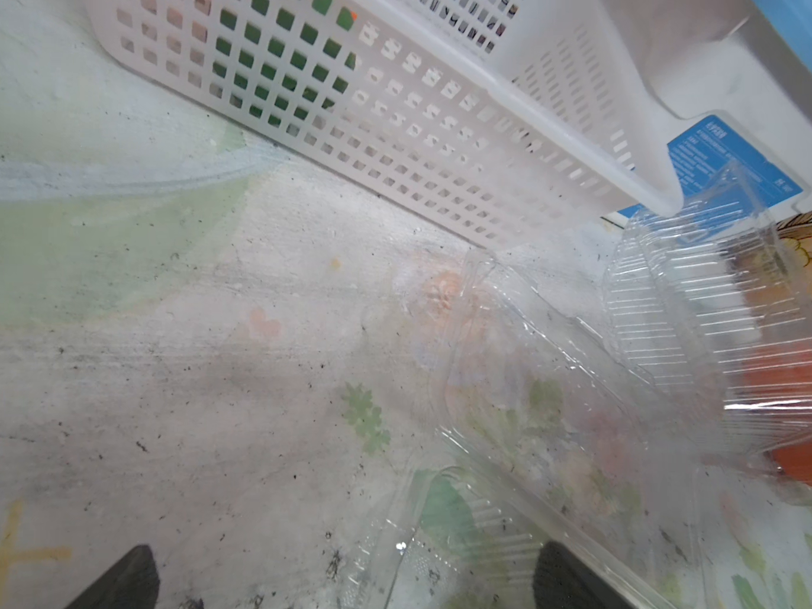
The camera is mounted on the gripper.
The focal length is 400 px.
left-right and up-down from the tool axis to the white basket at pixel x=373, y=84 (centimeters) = 1.0 to the right / 10.5 up
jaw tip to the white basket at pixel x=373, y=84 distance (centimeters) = 18.2
